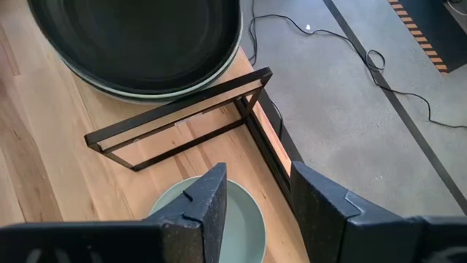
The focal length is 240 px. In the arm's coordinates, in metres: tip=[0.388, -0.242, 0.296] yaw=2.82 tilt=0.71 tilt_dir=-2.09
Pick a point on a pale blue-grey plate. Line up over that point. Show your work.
Pale blue-grey plate: pixel (244, 237)
Where the gripper would land: (212, 202)
Error right in the image ≈ 0.052 m
Error up in the image ≈ -0.055 m
Image right, in the arm's axes = (cos(yaw), sin(yaw)) = (cos(2.82), sin(2.82)) = (-0.949, 0.316)
Image up, in the arm's axes = (-sin(yaw), cos(yaw)) = (-0.316, -0.949)
Move = error right * image right + error up * image up = 0.052 * (-0.949, 0.316) + (-0.055) * (-0.316, -0.949) = (-0.032, 0.069) m
Goal = tip + move = (0.388, -0.242) + (-0.032, 0.069) = (0.356, -0.173) m
Distance to move = sqrt((-0.032)^2 + 0.069^2) = 0.076 m
Lined up to begin with (within 0.02 m)? 0.076 >= 0.02, so no
